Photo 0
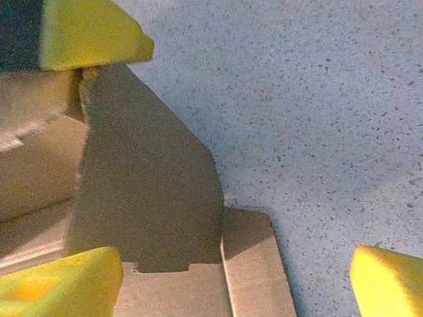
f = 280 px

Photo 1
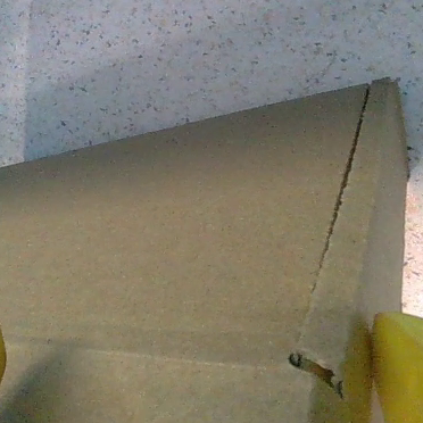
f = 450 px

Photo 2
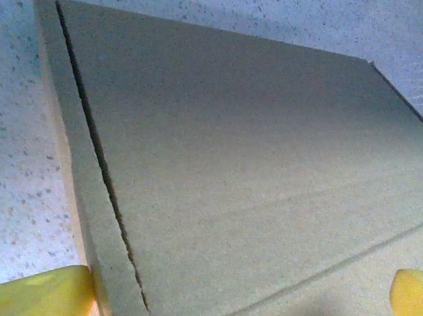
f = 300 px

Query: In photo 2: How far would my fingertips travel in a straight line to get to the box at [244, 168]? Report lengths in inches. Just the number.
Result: 2.0
